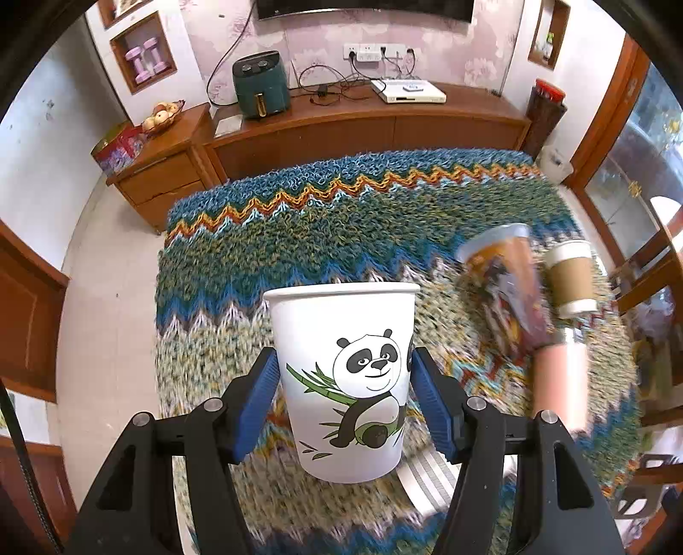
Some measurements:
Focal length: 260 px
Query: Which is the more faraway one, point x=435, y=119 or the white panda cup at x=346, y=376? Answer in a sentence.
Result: Between point x=435, y=119 and the white panda cup at x=346, y=376, the one lying at greater depth is point x=435, y=119.
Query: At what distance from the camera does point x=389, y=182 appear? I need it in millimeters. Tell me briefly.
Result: From the lens, point x=389, y=182 is about 344 mm away.
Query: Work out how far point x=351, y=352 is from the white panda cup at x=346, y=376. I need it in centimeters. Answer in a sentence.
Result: The segment joining point x=351, y=352 and the white panda cup at x=346, y=376 has a length of 0.9 cm.
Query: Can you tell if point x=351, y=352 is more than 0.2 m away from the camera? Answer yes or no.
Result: No.
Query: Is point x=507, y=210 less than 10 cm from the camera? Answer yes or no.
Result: No.
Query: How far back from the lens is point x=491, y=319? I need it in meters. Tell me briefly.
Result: The distance between the lens and point x=491, y=319 is 0.224 m.
